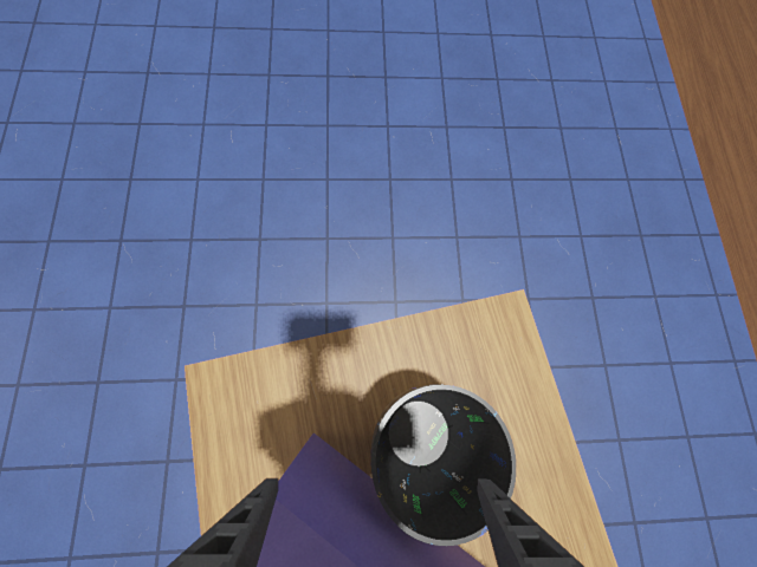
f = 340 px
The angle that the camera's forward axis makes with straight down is 14°.
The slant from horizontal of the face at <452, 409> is 75°.
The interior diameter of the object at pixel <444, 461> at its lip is 6.6 centimeters.
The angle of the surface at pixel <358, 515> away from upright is 0°.
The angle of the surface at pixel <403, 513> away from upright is 3°.
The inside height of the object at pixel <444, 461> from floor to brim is 7.5 centimeters.
